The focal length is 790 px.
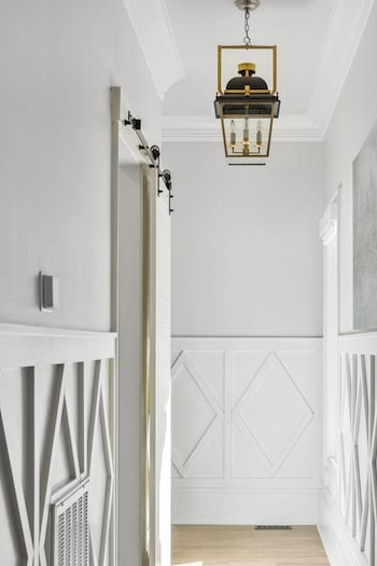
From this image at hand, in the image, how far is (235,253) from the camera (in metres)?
6.22

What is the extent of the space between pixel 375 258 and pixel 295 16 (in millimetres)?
1691

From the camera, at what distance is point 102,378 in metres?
3.03

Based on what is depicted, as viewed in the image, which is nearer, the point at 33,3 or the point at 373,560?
the point at 33,3

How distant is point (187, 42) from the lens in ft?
15.4

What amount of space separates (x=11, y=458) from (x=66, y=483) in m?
0.61

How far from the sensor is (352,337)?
4.10 meters

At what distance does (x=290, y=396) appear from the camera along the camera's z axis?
6012 mm

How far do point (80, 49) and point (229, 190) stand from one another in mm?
3593

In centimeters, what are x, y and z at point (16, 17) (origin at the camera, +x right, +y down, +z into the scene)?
(-41, -64, 201)

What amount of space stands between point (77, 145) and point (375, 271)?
52.6 inches

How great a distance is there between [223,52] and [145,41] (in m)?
0.73

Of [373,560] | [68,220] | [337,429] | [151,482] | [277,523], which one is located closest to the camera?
[68,220]

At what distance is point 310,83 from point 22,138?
3.70m

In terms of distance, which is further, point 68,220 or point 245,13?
point 245,13

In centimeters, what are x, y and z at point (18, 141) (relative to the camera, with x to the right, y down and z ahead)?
(-41, -34, 199)

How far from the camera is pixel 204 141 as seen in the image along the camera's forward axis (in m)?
6.27

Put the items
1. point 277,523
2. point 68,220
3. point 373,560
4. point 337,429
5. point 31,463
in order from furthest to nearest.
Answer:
point 277,523 > point 337,429 > point 373,560 > point 68,220 > point 31,463

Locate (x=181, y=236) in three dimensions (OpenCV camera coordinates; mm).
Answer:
(-51, -357, 6257)

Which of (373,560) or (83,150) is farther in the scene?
(373,560)

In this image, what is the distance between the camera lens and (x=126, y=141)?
11.4 ft

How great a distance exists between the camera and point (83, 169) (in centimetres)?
273

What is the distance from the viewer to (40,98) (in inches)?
86.7
